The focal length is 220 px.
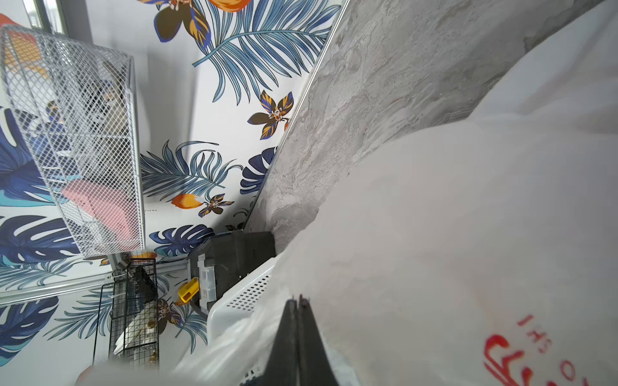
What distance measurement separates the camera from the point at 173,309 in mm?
805

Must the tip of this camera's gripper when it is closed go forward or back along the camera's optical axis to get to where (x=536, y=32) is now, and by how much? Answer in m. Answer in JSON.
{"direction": "forward", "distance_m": 0.092}

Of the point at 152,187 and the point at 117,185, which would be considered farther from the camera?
the point at 152,187

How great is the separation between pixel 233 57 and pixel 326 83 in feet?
0.592

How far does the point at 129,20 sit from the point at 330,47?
320mm

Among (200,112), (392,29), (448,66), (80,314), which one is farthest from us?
(80,314)

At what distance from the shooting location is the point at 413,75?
277mm

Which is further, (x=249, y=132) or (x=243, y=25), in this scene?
(x=249, y=132)

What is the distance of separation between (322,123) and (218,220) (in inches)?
21.55

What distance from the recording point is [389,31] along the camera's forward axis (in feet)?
1.002

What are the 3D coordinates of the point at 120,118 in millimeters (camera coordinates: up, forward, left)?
(85, 280, 232)

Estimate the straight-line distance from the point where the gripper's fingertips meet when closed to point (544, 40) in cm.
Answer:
28.2

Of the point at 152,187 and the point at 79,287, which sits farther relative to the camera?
the point at 79,287

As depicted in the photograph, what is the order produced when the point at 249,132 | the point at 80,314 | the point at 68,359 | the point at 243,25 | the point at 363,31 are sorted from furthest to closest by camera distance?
the point at 80,314 → the point at 68,359 → the point at 249,132 → the point at 243,25 → the point at 363,31

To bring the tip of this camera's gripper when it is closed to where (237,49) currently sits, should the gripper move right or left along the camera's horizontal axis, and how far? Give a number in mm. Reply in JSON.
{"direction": "left", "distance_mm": 114}

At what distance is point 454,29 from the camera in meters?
0.239

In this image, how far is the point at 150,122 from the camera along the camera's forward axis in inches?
16.99

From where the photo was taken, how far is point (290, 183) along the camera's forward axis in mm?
537

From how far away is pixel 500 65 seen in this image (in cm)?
20.7

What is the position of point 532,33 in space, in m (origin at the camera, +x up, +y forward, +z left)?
(0.127, 0.189, -0.205)

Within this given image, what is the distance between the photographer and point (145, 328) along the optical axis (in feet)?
2.047

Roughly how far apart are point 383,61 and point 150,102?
41.2 centimetres

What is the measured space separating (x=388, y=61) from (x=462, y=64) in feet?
0.330

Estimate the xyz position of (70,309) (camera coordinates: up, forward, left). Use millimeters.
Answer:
(-359, 686, 728)

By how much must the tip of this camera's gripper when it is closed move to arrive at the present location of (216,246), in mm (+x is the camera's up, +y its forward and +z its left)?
(-80, 427, 200)

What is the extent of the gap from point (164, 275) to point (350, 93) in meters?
0.925

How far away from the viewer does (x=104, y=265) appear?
2.345 ft
